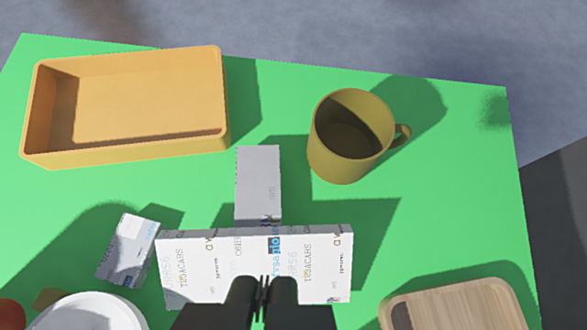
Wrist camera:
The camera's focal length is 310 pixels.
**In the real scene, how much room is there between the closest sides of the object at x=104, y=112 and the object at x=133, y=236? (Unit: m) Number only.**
0.06

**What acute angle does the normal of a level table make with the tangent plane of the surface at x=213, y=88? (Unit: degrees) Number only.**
90

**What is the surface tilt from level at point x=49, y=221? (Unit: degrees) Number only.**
0

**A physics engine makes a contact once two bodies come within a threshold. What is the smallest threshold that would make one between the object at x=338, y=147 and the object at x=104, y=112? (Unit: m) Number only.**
0.09

